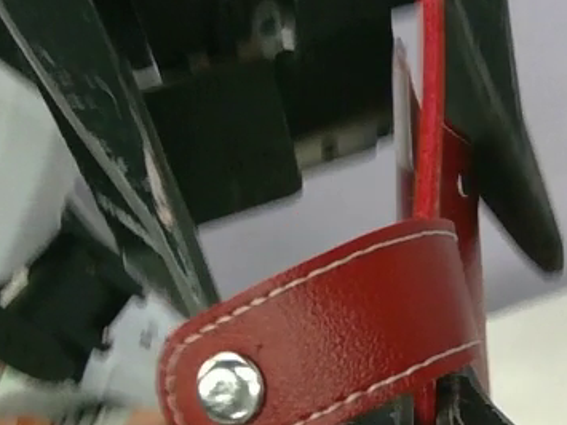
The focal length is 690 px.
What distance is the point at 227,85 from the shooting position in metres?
0.214

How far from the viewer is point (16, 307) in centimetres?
47.0

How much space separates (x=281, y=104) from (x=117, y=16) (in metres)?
0.051

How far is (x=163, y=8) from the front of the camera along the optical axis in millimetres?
207

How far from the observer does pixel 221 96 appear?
21.5cm

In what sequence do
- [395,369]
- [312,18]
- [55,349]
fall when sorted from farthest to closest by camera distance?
1. [55,349]
2. [312,18]
3. [395,369]

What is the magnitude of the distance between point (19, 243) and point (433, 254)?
1.264 feet

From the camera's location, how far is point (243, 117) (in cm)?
21.9

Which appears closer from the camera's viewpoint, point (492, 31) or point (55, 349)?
point (492, 31)

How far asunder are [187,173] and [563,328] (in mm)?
578

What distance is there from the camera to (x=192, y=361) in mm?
99

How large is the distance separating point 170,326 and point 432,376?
1.391 ft

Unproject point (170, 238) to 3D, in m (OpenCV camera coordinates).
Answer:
(-0.025, 0.007, 0.170)

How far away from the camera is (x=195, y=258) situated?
0.170 m

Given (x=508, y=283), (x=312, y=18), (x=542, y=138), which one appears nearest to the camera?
(x=312, y=18)

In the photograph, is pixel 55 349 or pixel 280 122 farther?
pixel 55 349

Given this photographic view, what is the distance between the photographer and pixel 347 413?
3.56 inches

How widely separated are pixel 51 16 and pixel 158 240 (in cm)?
5.6

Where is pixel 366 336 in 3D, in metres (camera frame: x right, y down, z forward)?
(0.011, 0.017, 0.092)

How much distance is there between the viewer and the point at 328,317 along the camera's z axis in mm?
94

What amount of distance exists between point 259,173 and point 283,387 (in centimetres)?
13.8

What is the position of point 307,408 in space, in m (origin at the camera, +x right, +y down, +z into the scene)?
(0.003, 0.026, 0.092)

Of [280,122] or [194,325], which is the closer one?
[194,325]
